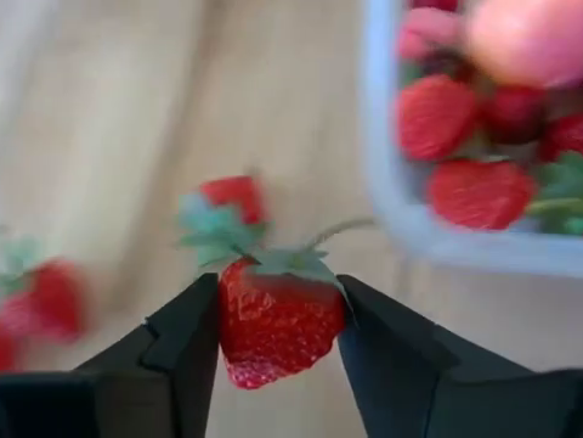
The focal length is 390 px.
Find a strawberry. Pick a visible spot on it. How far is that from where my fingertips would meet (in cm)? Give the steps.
Where the fingertips would meet: pixel (276, 292), depth ≈ 11.0 cm
Strawberry: pixel (437, 108), depth ≈ 14.7 cm
Forward = object depth − fingertip depth = 14.7 − 11.0 = 3.7 cm
Right of the fingertips ≈ 6.4 cm
Down from the fingertips ≈ -6.2 cm
Distance = √(forward² + right² + down²) = √(3.7² + 6.4² + (-6.2)²) = 9.6 cm
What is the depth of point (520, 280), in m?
0.145
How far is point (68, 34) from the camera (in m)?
0.235
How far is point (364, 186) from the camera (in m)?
0.170
